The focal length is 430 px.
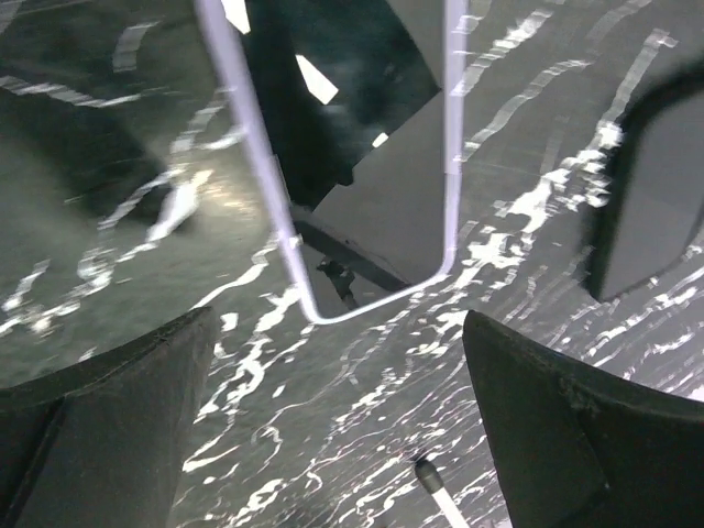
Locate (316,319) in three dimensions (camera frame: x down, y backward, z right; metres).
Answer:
(0.027, -0.220, -0.014)

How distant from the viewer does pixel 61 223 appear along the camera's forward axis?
0.473 ft

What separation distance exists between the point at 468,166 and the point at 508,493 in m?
0.132

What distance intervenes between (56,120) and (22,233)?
43 millimetres

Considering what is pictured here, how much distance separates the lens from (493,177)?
0.201 meters

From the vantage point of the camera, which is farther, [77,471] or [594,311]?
[594,311]

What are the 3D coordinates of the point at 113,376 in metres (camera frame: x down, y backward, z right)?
(0.022, -0.087, -0.047)

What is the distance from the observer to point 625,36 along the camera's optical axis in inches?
6.97

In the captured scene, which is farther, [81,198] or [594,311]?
[594,311]

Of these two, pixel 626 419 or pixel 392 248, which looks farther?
pixel 392 248

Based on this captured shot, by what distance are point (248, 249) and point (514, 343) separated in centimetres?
11.0

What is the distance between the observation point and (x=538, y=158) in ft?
0.670

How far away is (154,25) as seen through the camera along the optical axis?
11.9 cm

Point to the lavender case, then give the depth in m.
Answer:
(373,300), 0.227 m

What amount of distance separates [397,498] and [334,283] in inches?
13.30

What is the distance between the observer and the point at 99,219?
14.8 centimetres

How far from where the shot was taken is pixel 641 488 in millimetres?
65

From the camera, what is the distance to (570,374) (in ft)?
0.297
